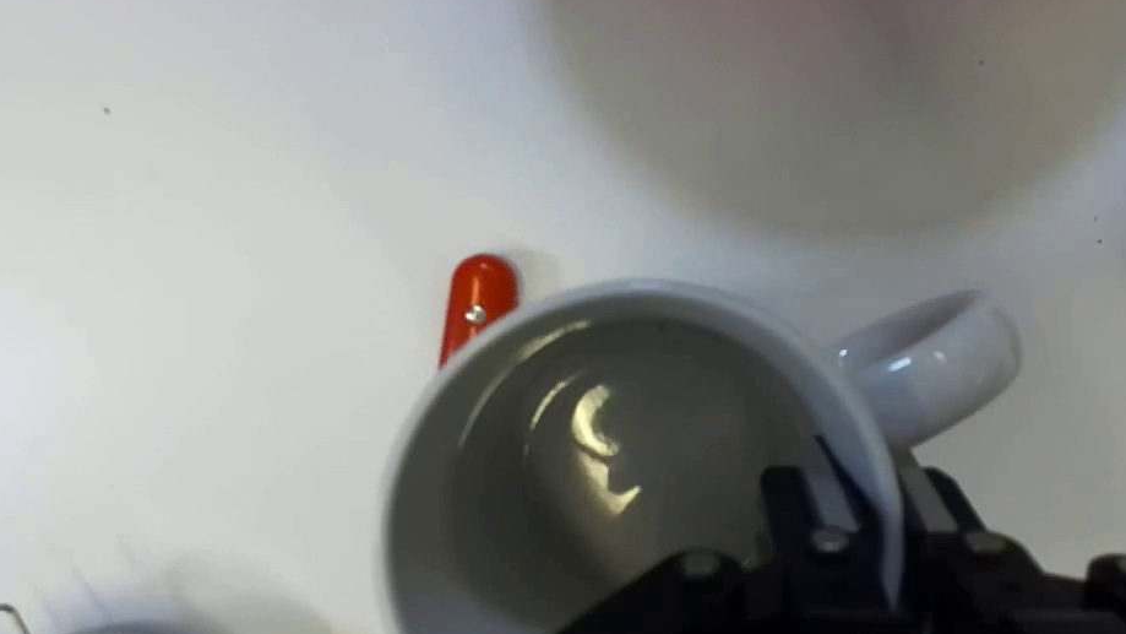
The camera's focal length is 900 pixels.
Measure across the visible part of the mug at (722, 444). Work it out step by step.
Actual size ≈ 12.6 cm
Endpoints: (385, 530), (1018, 369)
Apparent size = √((1018 - 385)² + (530 - 369)²) = 653 px
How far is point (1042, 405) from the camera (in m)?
0.25
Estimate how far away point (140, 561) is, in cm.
27.2
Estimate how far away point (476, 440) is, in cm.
18.8
